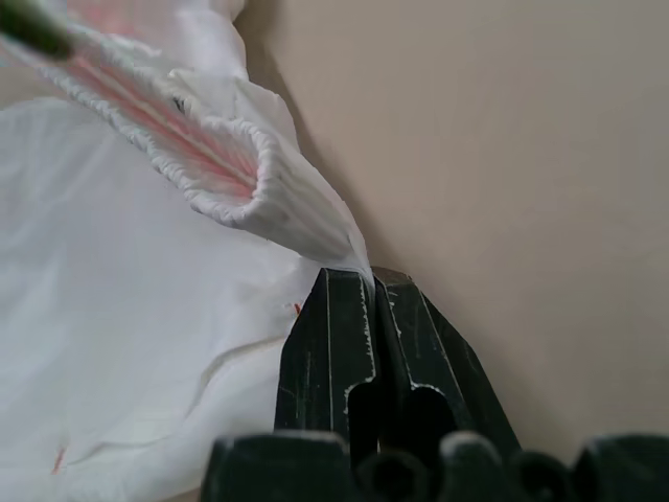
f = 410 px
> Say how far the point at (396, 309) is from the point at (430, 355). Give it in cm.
1.0 cm
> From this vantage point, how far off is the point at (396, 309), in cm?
6.9 cm
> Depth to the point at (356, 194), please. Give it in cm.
16.3 cm
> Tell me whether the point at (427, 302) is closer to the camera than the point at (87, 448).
yes
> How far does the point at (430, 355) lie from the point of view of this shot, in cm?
6.2 cm
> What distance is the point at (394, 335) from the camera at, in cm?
6.5 cm
